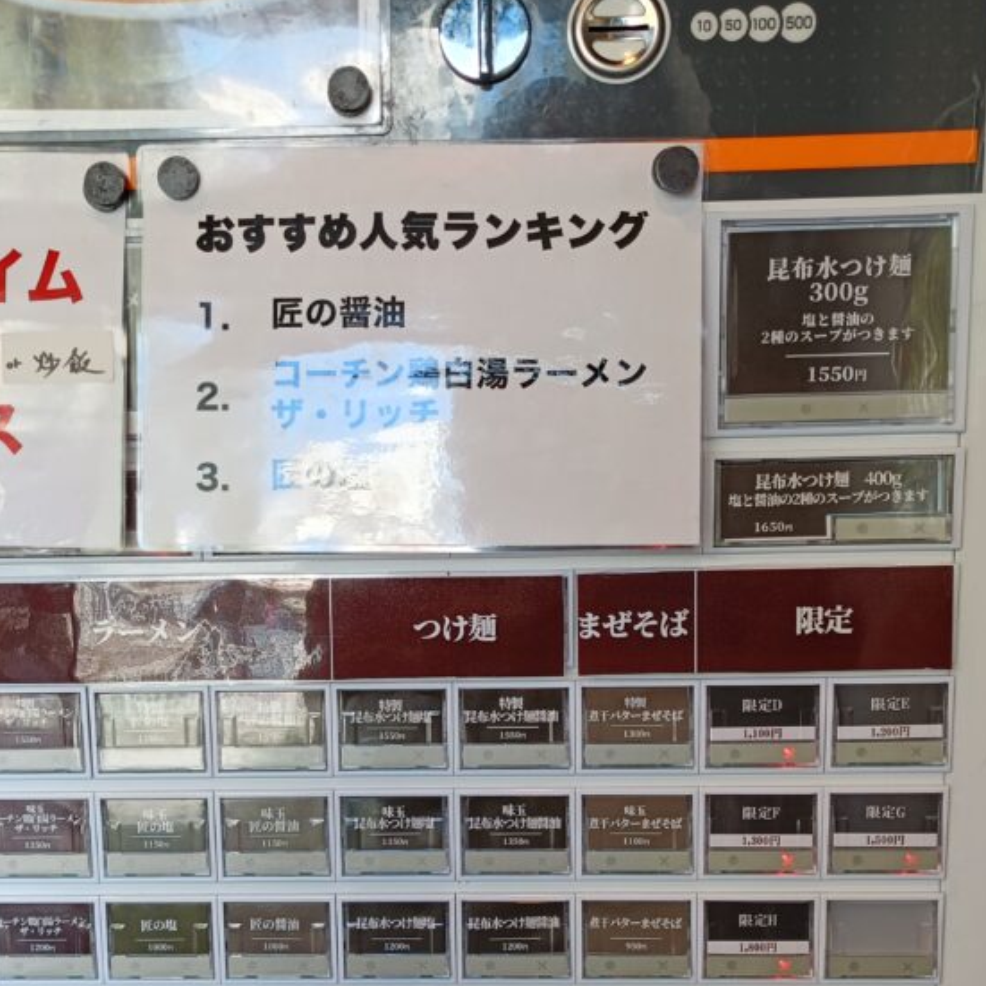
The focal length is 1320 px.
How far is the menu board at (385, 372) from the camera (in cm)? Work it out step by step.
Edges: (135, 348), (702, 348)
Physical size ≈ 30.6 cm
Size in the image = 702 - 135 = 567 px
Distance from the camera = focal length · physical size / size in the image = 1320 · 30.6 / 567 = 71.2 cm
